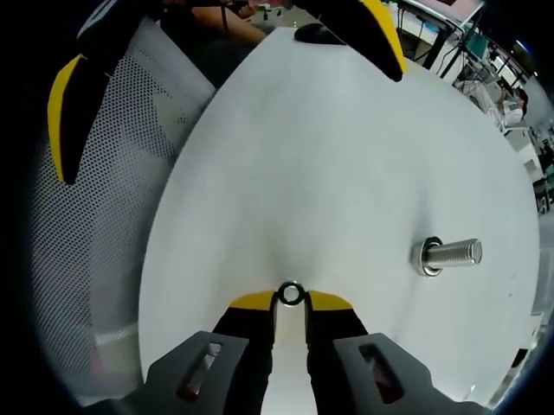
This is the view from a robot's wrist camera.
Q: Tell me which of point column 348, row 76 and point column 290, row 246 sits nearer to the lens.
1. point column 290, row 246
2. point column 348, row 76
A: 1
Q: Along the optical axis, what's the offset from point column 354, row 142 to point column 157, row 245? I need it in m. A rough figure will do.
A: -0.02 meters.
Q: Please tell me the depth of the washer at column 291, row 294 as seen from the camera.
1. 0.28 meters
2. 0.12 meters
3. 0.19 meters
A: 2
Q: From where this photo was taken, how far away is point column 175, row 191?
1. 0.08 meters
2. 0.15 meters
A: 2
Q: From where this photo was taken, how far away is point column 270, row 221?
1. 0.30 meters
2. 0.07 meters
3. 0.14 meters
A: 3
